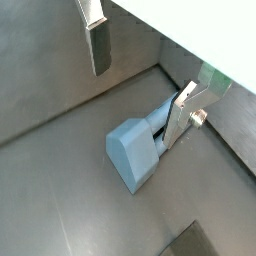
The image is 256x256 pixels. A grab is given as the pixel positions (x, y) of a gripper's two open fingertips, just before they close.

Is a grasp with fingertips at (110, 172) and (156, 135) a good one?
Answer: Yes

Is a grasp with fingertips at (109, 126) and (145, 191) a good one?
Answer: Yes

